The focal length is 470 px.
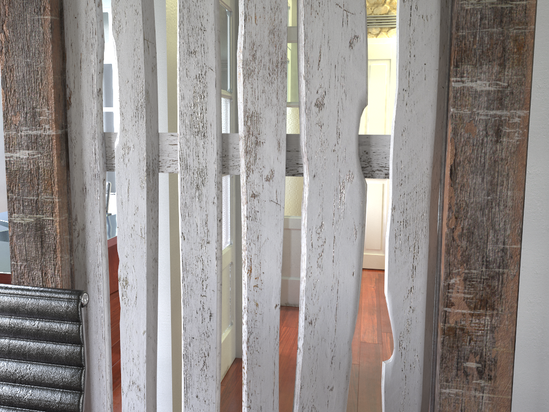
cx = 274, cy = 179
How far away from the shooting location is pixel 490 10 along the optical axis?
44.8 inches

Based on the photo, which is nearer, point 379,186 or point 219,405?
point 219,405

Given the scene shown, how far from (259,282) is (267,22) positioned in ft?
2.39

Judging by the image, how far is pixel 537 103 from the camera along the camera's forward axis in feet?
3.73

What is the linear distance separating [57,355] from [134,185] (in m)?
0.50

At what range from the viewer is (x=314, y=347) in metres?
1.36

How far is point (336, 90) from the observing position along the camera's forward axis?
1270mm

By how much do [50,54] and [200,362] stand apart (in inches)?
39.8

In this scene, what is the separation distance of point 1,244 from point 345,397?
2597 millimetres

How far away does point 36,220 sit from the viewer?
1441mm

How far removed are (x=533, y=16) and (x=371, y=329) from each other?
268 cm

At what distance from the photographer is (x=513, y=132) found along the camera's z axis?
1155 millimetres

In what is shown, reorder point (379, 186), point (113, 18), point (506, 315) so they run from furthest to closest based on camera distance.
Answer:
point (379, 186) → point (113, 18) → point (506, 315)

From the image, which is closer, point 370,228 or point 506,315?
point 506,315

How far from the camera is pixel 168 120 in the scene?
5.43 feet

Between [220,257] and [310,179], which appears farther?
[220,257]

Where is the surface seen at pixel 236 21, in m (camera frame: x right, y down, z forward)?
(-0.22, -0.91, 2.73)

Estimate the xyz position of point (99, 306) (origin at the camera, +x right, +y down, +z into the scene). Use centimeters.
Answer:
(-54, 39, 147)

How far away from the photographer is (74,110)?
1424 mm

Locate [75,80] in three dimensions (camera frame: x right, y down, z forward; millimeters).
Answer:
(-591, -295, 1412)

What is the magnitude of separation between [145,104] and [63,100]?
0.26 m

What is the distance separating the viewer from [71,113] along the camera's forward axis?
4.68 feet

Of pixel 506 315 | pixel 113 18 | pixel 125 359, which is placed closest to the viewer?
pixel 506 315
